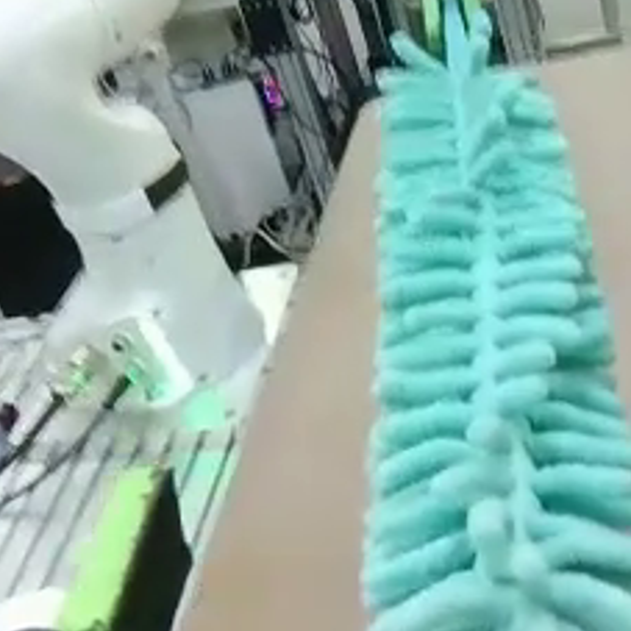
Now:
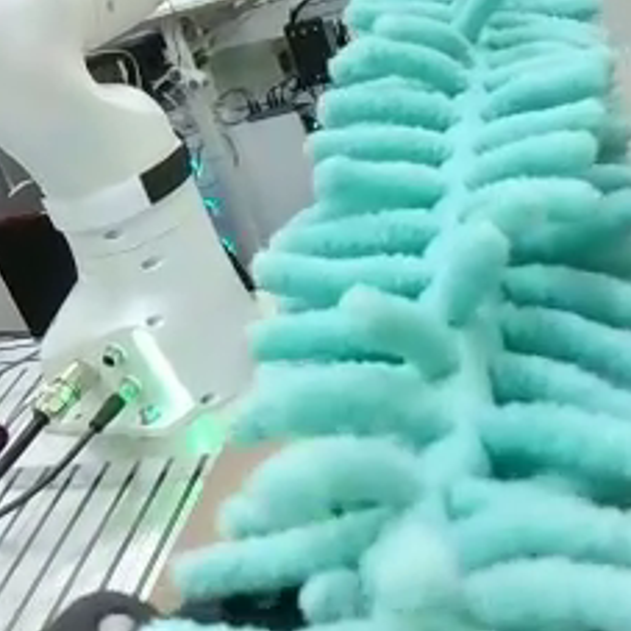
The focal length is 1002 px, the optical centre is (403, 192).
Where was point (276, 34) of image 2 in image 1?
[229, 4]
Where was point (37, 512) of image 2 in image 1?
[55, 484]
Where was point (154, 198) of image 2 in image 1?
[155, 206]
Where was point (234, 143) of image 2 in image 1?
[189, 109]
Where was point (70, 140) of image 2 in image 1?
[84, 159]
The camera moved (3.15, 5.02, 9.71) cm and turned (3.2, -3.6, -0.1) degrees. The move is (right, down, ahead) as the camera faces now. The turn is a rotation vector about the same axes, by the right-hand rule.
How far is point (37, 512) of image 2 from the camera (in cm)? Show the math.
Match in image 1: (55, 484)
Lens distortion: too large to triangulate
Depth ≈ 69.9 cm
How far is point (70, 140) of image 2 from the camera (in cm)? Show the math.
Match in image 1: (84, 159)
Lens distortion: too large to triangulate
Depth ≈ 66.9 cm
